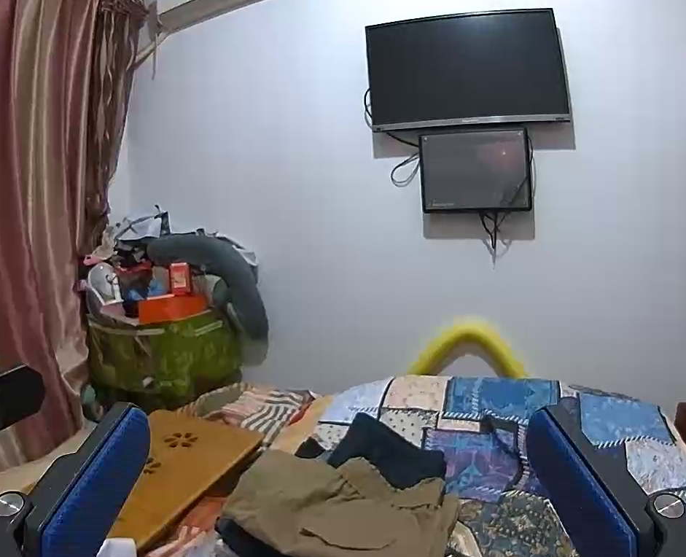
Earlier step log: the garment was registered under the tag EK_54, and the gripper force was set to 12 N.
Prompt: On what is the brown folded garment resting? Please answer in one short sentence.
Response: The brown folded garment is resting on the bed.

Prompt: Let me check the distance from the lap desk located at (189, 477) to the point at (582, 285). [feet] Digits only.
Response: 4.6

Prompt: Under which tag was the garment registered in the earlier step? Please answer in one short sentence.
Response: The garment was registered under the tag EK_54.

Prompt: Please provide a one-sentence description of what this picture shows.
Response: The picture shows a room in which folded clothes and a wooden board lie on a patchwork-covered bed, with dark screens mounted on a pale wall and a cluttered green container near a curtain.

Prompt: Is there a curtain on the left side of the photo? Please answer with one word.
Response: Yes

